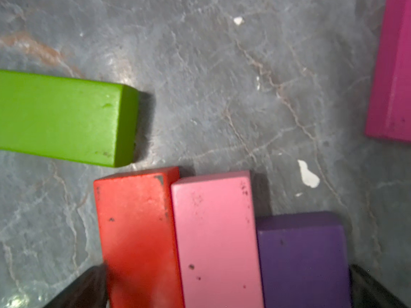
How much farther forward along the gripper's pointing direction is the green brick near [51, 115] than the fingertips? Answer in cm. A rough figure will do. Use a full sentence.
The remaining forward travel before the fingers are even with the green brick near [51, 115] is 2 cm.
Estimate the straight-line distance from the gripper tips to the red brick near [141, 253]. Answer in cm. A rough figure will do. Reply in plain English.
Straight-line range from the fingertips to the red brick near [141, 253]: 3 cm.
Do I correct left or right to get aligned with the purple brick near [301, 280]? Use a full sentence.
In the photo, the purple brick near [301, 280] is found to the right of the gripper.
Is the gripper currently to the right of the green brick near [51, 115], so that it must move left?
yes
